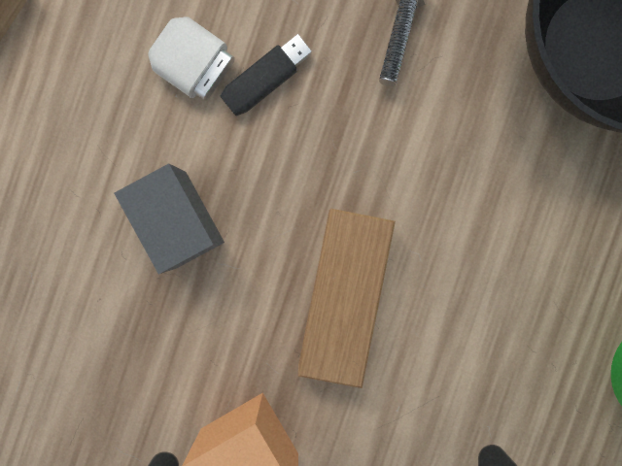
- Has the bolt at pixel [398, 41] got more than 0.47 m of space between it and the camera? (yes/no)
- No
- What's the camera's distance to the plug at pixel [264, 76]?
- 23.7 cm
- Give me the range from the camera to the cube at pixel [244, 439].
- 20.8 cm
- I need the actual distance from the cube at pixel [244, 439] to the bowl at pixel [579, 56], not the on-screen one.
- 26.5 cm
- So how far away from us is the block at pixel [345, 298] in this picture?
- 22.8 cm
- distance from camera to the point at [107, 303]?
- 24.5 cm
